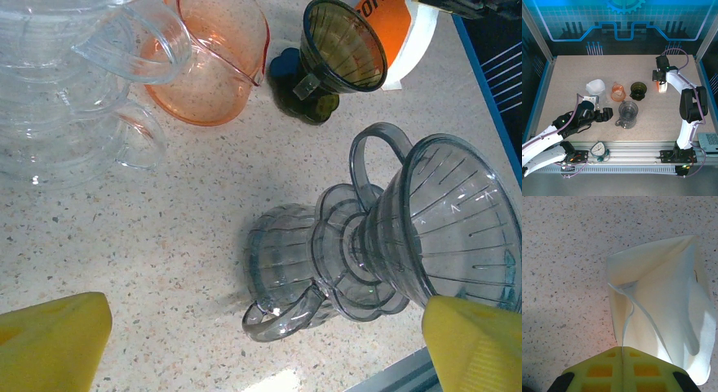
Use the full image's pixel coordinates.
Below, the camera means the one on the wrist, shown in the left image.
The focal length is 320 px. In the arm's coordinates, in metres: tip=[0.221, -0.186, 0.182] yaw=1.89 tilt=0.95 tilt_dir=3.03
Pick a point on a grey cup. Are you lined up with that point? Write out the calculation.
Grey cup: at (285, 257)
Where the gripper would land if lowered straight down: (150, 311)
Gap right in the picture ≈ 0.081 m
Gap up in the picture ≈ 0.038 m
Picture right, in the arm's axes = (cos(yaw), sin(yaw)) = (cos(1.89), sin(1.89)) = (-0.314, 0.949)
Picture up, in the arm's axes = (-sin(yaw), cos(yaw)) = (-0.949, -0.314)
Move = gap right × picture right + gap up × picture up = 0.081 × (-0.314, 0.949) + 0.038 × (-0.949, -0.314) = (-0.061, 0.065) m
Goal = tip + move = (0.221, -0.186) + (-0.061, 0.065) = (0.160, -0.121) m
Length of the move = √((-0.061)² + 0.065²) = 0.089 m
Lined up (within 0.02 m)? 0.089 ≥ 0.02, so no
